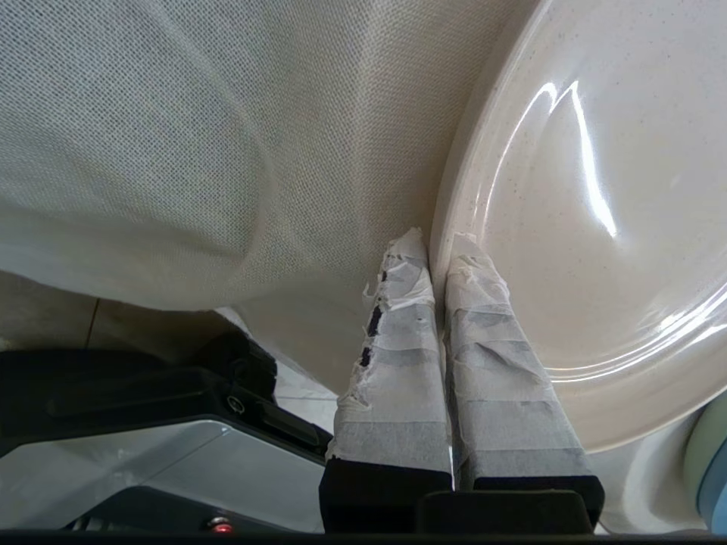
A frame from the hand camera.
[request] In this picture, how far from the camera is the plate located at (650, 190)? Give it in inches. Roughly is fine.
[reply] That's 7 in.
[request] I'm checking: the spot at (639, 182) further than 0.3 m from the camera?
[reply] no
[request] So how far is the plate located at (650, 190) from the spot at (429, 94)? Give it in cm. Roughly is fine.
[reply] Looks like 10 cm.
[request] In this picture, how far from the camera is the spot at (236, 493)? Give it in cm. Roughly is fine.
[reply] Roughly 51 cm from the viewpoint.
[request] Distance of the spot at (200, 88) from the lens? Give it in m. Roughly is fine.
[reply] Approximately 0.13 m.
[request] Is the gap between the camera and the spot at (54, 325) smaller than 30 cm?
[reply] no
